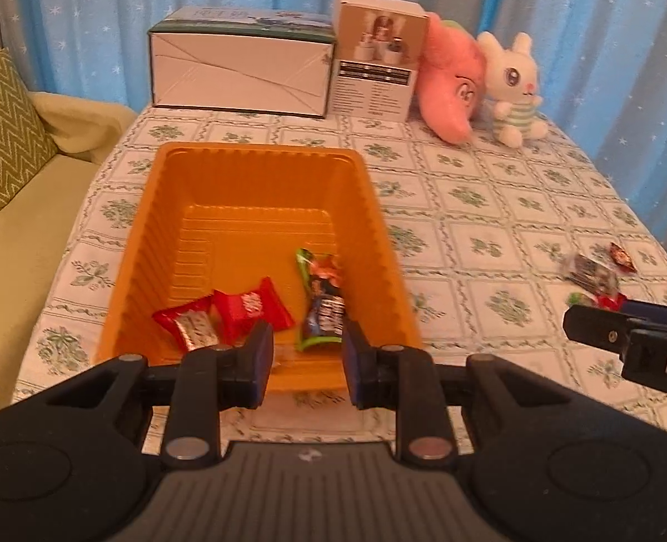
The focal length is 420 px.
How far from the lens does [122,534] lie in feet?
0.136

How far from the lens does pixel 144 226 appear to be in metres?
0.311

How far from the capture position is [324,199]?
448 millimetres

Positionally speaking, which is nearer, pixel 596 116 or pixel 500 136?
pixel 500 136

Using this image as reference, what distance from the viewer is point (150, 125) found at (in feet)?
1.720

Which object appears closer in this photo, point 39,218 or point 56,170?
point 39,218

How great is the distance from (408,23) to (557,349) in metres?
0.476

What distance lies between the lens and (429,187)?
51.2 cm

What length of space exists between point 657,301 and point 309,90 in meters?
0.588

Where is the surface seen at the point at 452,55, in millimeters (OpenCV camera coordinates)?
(195, -336, 576)

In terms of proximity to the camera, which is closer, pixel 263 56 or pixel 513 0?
pixel 263 56

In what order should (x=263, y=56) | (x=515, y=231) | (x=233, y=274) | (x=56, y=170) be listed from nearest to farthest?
1. (x=233, y=274)
2. (x=515, y=231)
3. (x=263, y=56)
4. (x=56, y=170)

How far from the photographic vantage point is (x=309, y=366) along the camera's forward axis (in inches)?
12.46

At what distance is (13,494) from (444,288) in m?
0.397

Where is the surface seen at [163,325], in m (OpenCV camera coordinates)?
(-0.130, 0.044, 0.298)

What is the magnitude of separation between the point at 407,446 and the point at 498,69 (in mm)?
654

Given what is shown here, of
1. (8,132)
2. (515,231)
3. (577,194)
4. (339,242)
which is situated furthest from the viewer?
(8,132)

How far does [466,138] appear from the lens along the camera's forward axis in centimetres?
58.2

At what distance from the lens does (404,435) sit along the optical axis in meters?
0.068

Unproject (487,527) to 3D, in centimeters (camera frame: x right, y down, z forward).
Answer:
(2.1, 3.6, 4.6)

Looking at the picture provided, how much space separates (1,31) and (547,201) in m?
1.526

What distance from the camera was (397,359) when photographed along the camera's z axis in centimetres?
10.2

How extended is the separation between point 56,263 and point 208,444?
0.892 m
